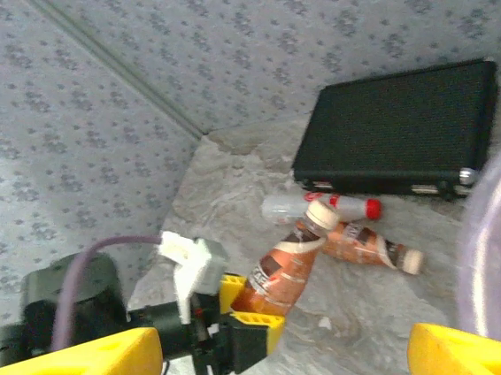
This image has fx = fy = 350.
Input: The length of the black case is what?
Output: 0.296 m.
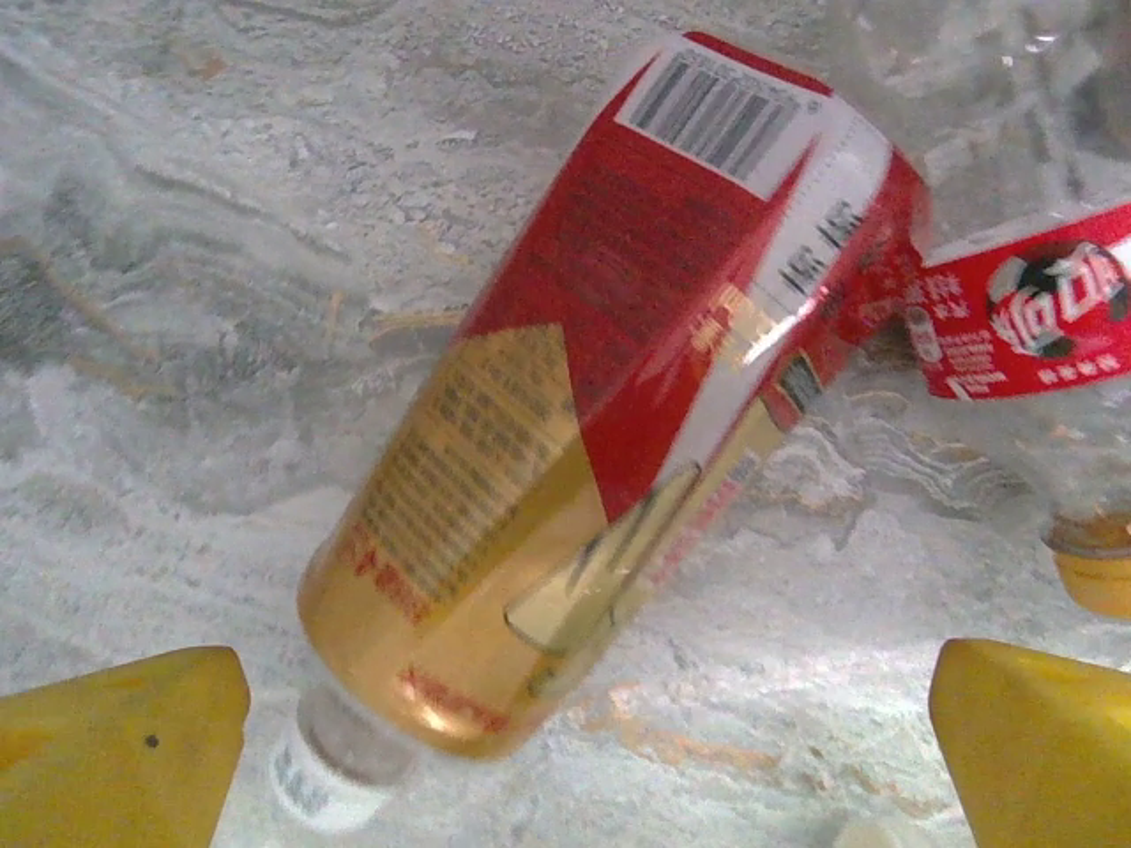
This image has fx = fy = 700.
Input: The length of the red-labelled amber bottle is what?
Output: 0.179 m.
